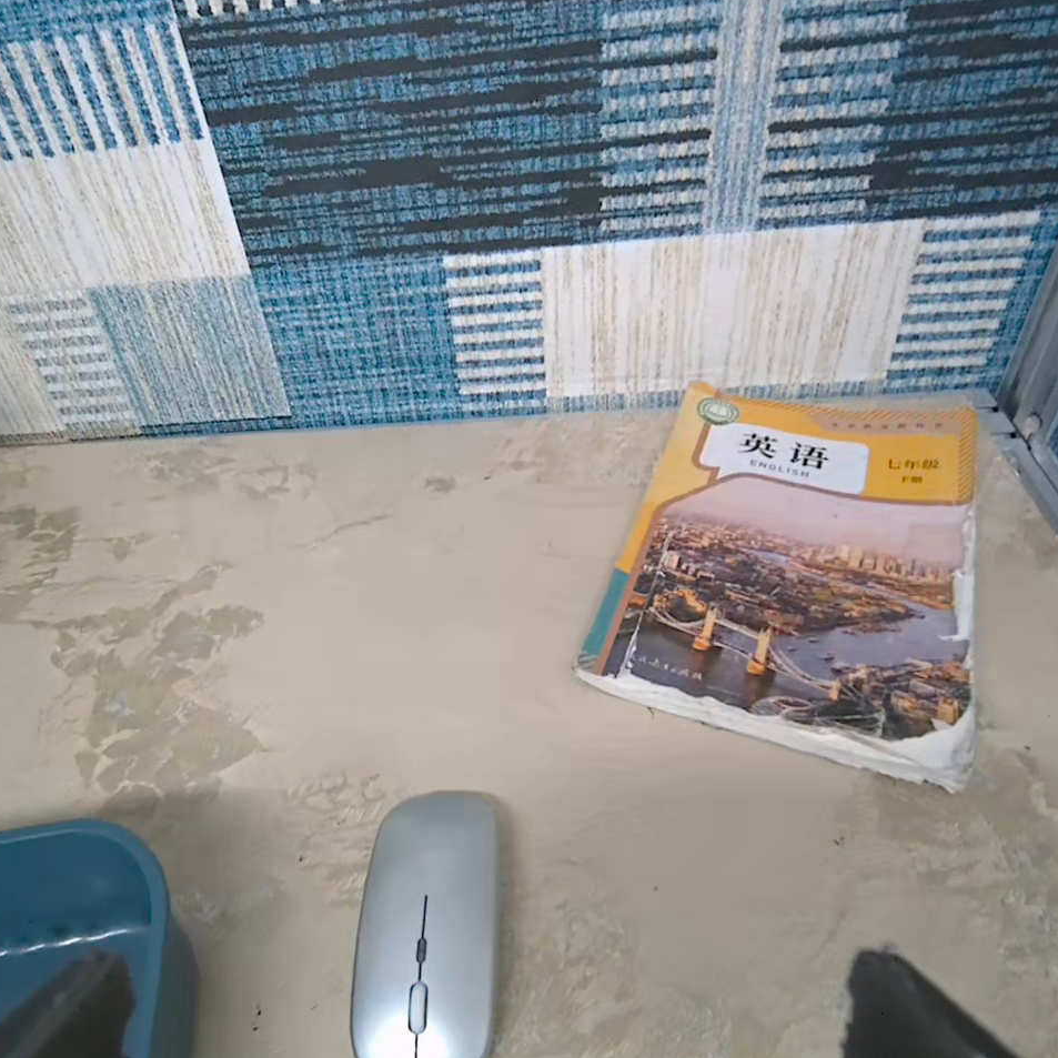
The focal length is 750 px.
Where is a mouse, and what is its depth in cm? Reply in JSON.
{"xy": [429, 907], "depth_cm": 31.7}
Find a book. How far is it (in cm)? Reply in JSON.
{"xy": [784, 616], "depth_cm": 40.2}
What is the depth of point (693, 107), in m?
0.467
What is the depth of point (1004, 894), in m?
0.311
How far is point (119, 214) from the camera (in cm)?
52.6
